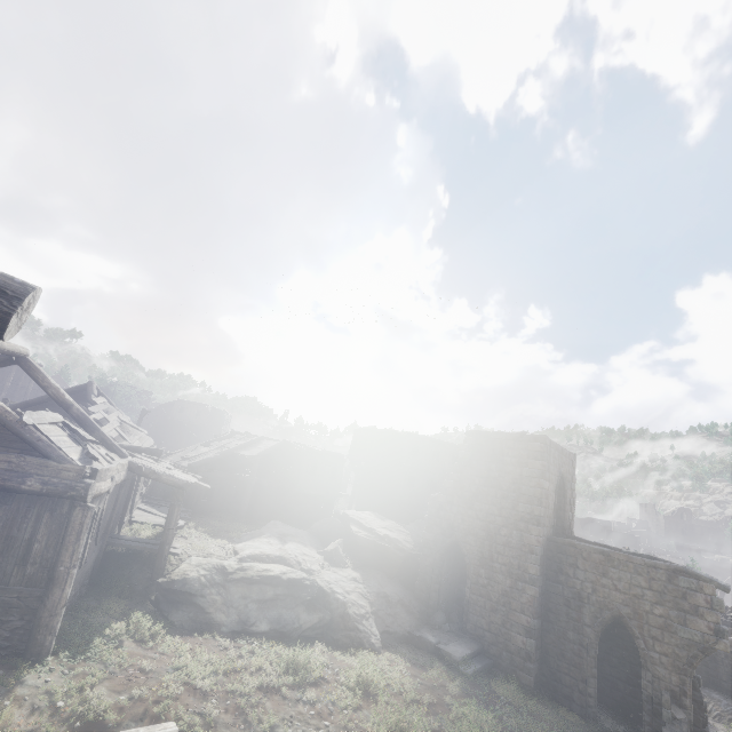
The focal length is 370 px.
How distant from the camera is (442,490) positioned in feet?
66.4

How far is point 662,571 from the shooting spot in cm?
1445

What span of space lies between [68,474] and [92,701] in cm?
507

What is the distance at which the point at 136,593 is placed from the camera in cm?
1335

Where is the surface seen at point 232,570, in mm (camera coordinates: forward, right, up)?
(14453, -5262, -8062)

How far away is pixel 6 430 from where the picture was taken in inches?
365

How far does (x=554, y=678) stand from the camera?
15516 mm

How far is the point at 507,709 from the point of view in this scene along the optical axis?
1262 cm

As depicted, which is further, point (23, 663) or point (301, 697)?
point (301, 697)

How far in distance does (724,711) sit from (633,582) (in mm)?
14580

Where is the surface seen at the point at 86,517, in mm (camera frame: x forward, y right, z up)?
(9500, -7259, -3934)

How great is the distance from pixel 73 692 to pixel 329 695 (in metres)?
6.36

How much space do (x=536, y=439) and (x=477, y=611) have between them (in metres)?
8.56

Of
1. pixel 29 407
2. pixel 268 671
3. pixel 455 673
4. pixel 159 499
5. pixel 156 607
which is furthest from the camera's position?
pixel 159 499

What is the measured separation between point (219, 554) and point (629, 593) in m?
17.4

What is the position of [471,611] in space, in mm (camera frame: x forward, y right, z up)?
(17391, 5027, -11657)

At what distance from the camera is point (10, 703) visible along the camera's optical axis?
7.20m

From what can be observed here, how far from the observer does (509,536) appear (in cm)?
1738

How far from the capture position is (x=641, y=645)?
14.1 metres

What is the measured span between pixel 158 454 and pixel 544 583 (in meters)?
19.6

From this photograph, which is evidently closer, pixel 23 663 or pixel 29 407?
pixel 23 663

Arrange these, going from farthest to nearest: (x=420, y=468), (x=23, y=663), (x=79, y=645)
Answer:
(x=420, y=468) → (x=79, y=645) → (x=23, y=663)

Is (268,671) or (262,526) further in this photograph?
(262,526)
